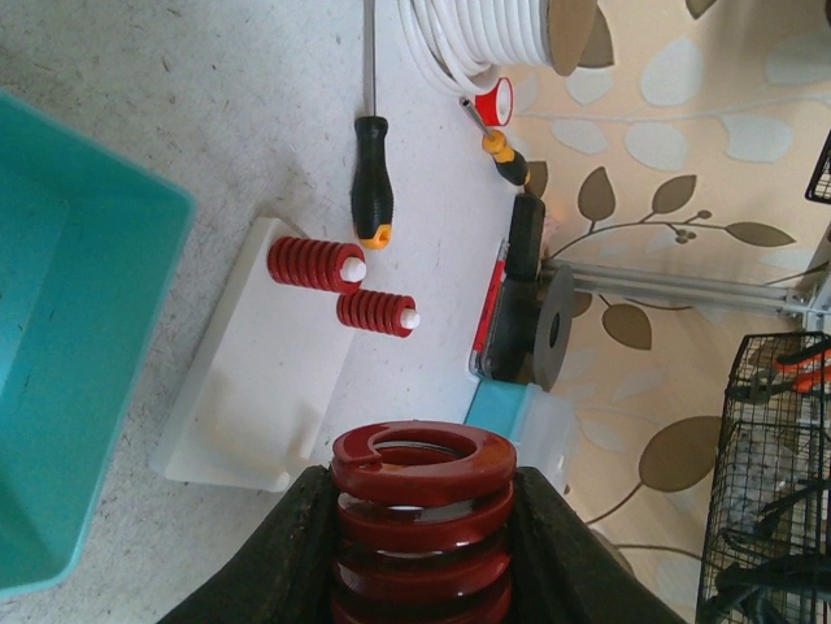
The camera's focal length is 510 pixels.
Which is closest to the camera between the teal bin seen at (94, 230) and the tape roll seen at (552, 334)? Use a full sentence. Answer: Measured from the camera, the closer of the teal bin seen at (94, 230) and the tape roll seen at (552, 334) is the teal bin.
What's the small red spring seen at (307, 263)'s width? Use a full sentence. Answer: A gripper closing on the small red spring seen at (307, 263) needs an opening of about 0.027m.
